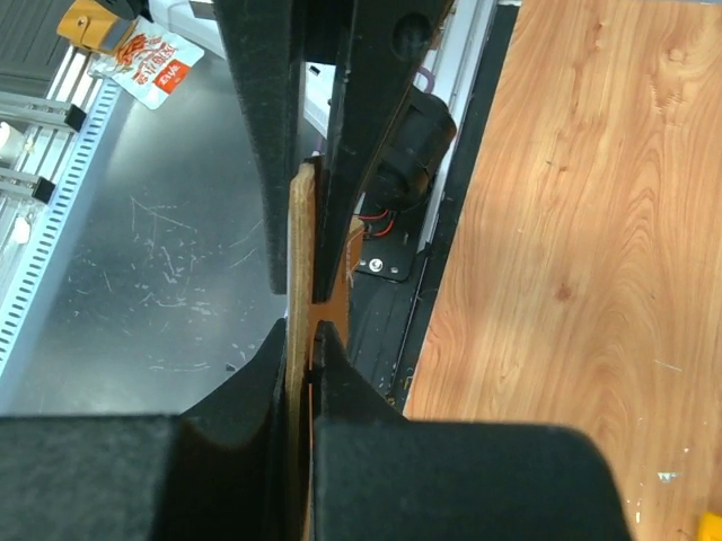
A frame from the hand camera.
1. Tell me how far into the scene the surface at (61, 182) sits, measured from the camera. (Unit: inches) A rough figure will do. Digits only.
25
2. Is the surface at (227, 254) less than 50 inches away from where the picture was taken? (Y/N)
Y.
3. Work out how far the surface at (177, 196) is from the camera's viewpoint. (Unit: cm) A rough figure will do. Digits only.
59
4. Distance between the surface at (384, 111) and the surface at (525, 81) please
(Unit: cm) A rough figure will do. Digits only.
50
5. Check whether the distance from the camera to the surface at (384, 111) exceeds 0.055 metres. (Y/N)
Y.
